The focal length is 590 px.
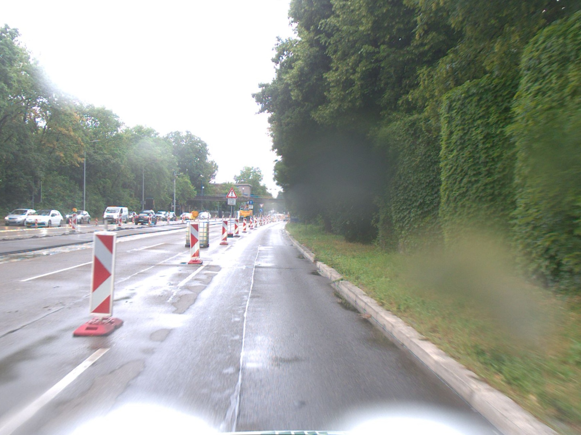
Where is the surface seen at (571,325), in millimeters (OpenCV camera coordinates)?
(3171, 1161, 6712)

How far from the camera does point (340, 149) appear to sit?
2665cm

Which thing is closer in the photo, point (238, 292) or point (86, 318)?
point (86, 318)

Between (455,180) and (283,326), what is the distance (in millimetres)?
8232

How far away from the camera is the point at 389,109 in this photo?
2123 centimetres

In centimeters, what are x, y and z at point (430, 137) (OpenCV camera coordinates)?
(427, -235, 1805)

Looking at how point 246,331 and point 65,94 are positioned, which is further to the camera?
point 65,94

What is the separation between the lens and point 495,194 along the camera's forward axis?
1348 centimetres

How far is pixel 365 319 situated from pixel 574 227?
10.6ft

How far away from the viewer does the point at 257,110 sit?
29911mm

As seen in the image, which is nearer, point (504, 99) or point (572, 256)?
point (572, 256)

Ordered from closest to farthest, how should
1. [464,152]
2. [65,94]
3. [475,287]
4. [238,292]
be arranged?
1. [475,287]
2. [238,292]
3. [464,152]
4. [65,94]

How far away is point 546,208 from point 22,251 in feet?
63.0

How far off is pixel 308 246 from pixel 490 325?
60.8 feet

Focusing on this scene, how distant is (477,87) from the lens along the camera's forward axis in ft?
45.2

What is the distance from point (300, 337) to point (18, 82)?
159 feet

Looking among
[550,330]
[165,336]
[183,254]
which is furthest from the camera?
[183,254]

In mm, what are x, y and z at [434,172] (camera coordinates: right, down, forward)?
(4357, -1308, 17850)

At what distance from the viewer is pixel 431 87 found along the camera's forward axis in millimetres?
17381

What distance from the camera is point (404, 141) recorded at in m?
18.9

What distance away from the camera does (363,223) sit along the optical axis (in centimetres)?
2733

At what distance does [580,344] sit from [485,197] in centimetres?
836

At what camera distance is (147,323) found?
812cm
